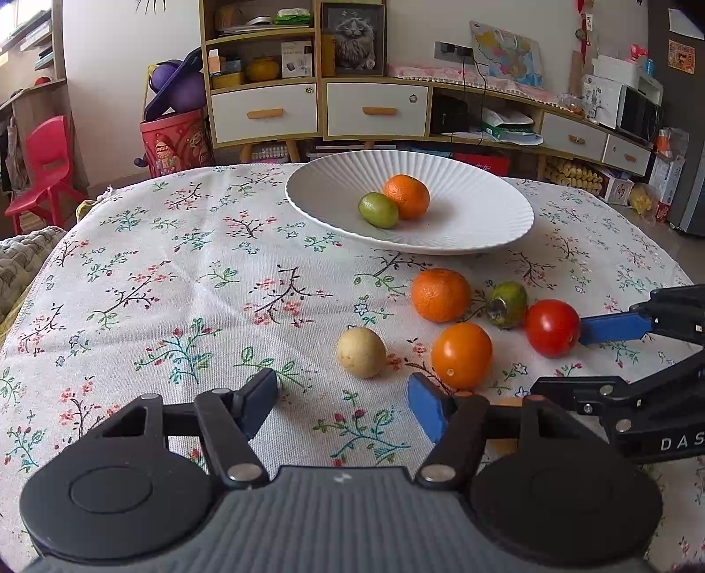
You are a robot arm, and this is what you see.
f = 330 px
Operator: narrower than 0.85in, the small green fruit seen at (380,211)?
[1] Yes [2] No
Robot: [2]
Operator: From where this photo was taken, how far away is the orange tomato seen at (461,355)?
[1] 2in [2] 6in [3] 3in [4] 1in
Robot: [2]
